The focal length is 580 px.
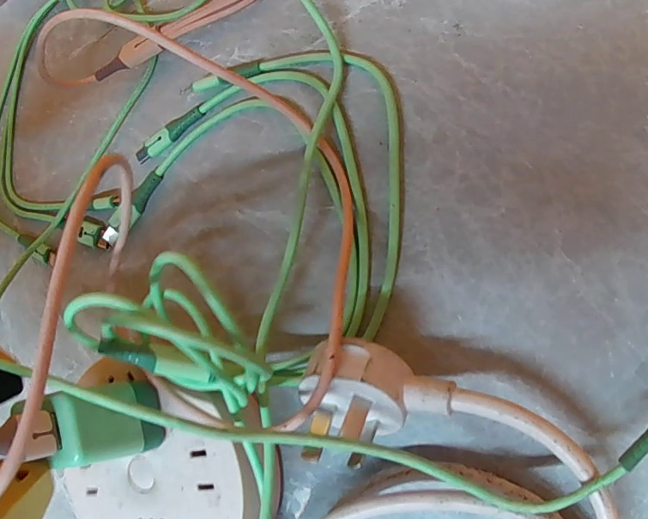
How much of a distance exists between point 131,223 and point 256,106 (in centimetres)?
7.9

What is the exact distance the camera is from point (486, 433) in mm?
184

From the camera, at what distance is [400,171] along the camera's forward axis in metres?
0.206

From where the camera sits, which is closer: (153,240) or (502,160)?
(502,160)

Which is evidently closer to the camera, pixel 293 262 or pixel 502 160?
pixel 502 160

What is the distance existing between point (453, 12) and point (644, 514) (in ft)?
0.640

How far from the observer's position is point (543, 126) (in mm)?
185

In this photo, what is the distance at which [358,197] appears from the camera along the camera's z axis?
21.0 centimetres

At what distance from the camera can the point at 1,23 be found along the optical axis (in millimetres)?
346

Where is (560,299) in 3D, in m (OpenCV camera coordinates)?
(0.078, 0.012, 0.179)

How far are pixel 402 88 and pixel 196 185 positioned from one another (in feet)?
0.318

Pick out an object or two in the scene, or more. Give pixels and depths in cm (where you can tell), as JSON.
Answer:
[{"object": "coiled white cord", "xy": [499, 410]}, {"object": "grey marbled bench", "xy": [611, 45], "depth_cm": 17.6}]

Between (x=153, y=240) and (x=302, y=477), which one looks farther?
(x=153, y=240)

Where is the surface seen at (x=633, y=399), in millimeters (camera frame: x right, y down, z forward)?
(101, 44, 164)

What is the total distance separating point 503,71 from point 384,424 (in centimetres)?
13.0

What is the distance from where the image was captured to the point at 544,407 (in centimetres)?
17.7

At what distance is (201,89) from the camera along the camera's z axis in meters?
0.248

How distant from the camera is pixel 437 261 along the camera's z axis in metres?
0.197
